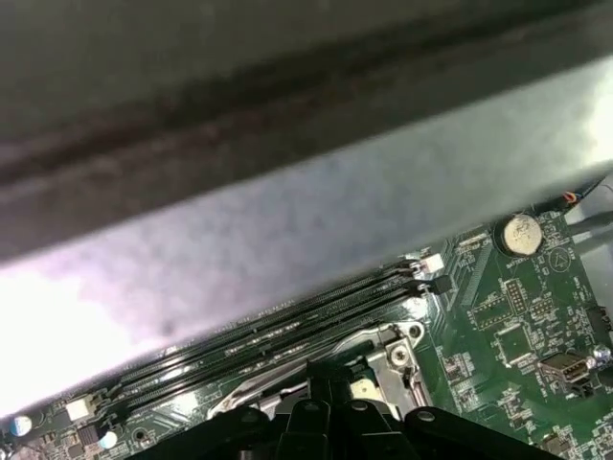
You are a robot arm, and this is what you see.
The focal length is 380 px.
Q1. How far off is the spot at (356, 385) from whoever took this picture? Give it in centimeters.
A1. The camera is 16.4 cm from the spot at (356, 385).

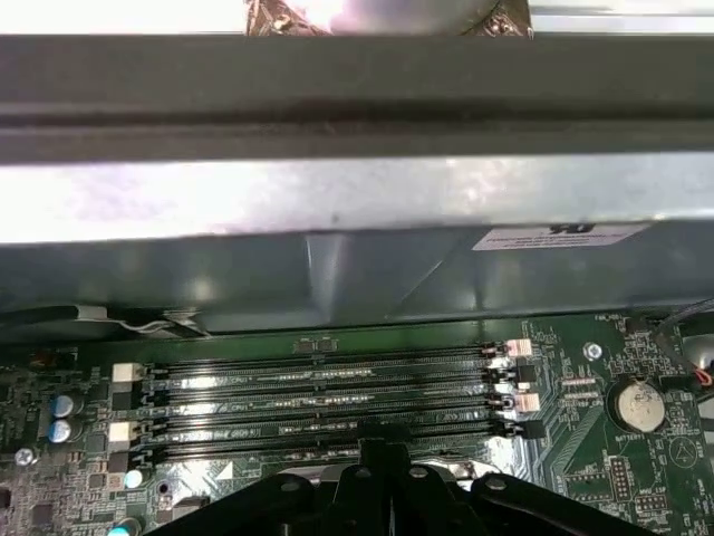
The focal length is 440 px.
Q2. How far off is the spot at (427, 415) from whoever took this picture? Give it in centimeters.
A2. The camera is 17.9 cm from the spot at (427, 415).

